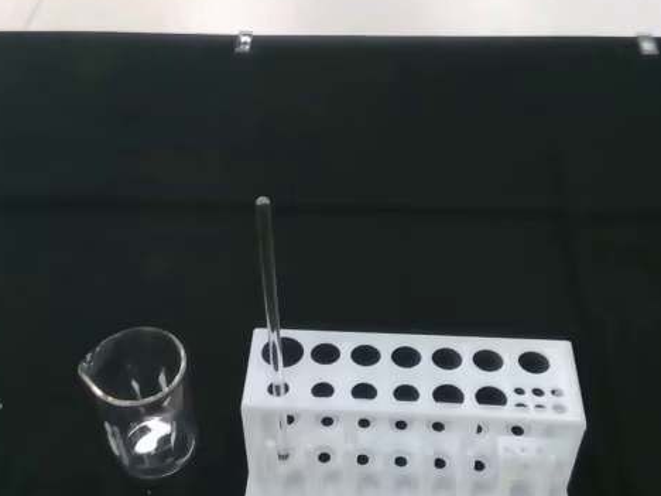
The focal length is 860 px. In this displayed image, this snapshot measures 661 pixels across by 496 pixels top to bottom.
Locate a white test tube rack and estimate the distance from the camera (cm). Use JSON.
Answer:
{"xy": [404, 427], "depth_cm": 59.8}

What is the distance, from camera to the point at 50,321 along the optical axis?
750mm

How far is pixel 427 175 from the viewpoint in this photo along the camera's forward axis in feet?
2.93

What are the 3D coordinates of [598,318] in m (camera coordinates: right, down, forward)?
(0.231, 0.061, 0.749)

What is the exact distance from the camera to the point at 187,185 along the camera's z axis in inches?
34.83

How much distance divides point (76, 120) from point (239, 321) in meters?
0.36

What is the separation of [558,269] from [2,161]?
1.902 ft

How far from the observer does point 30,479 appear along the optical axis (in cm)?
63.7

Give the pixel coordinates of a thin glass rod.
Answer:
[273, 296]

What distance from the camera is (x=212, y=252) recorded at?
81.3cm

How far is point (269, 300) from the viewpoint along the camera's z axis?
54.3 cm

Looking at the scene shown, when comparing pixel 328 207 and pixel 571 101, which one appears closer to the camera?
pixel 328 207

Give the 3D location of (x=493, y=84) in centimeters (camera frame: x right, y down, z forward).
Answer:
(19.1, -19.3, 101.8)

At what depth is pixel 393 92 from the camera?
1.01 meters

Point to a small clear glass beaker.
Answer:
(147, 400)

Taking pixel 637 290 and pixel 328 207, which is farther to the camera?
pixel 328 207

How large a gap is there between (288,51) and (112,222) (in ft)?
1.17

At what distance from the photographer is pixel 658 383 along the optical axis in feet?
2.29

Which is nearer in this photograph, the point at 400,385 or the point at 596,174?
the point at 400,385

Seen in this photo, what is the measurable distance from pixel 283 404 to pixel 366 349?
0.256 feet
